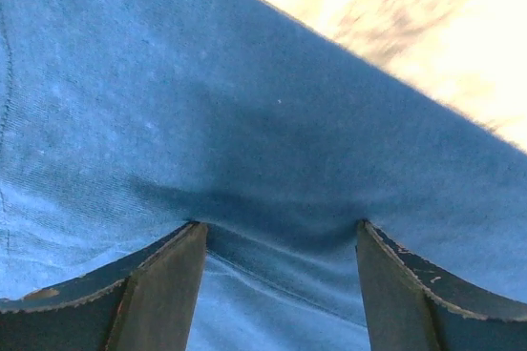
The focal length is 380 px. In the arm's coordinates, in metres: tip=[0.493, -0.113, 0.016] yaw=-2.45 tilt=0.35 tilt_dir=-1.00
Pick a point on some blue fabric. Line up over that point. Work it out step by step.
Blue fabric: pixel (159, 101)
Where the gripper would land: (280, 227)
Error right in the picture: about -0.039 m
Error up in the picture: about 0.052 m
Picture right, in the arm's axes = (cos(yaw), sin(yaw)) = (cos(-2.45), sin(-2.45)) = (-0.770, -0.638)
Picture up, in the arm's axes = (-sin(yaw), cos(yaw)) = (0.638, -0.770)
Move = error right * picture right + error up * picture up = -0.039 * (-0.770, -0.638) + 0.052 * (0.638, -0.770) = (0.063, -0.015) m
Target = tip + move = (0.493, -0.113) + (0.063, -0.015) = (0.556, -0.128) m
Distance to move = sqrt(0.063^2 + (-0.015)^2) = 0.065 m
Already lined up (within 0.02 m)? 0.065 >= 0.02, so no
